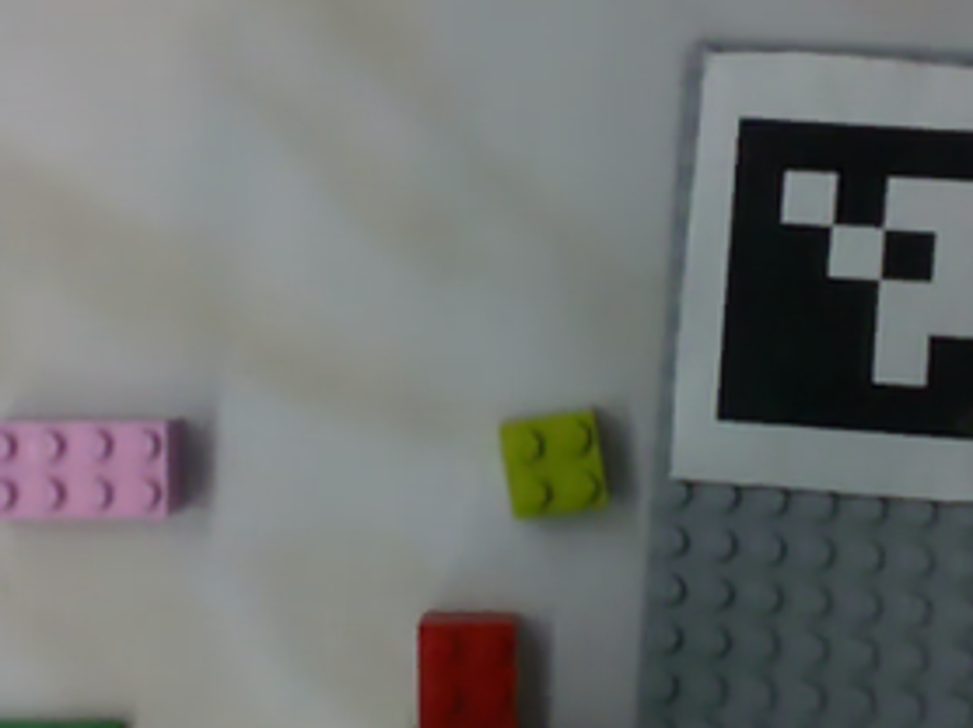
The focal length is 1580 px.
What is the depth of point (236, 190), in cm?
27.0
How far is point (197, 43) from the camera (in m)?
0.271
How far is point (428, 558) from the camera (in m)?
0.268
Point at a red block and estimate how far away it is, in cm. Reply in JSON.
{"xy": [470, 680], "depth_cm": 25.8}
